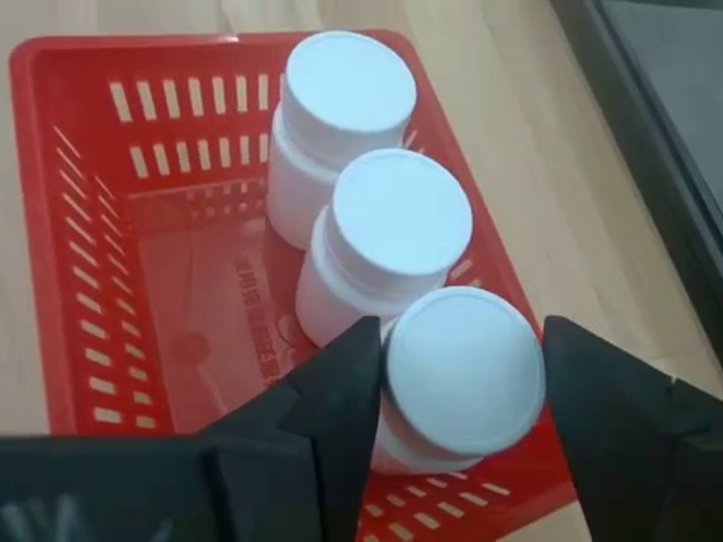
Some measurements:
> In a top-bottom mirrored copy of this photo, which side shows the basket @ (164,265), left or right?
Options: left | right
left
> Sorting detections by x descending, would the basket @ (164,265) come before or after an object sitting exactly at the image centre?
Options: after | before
after
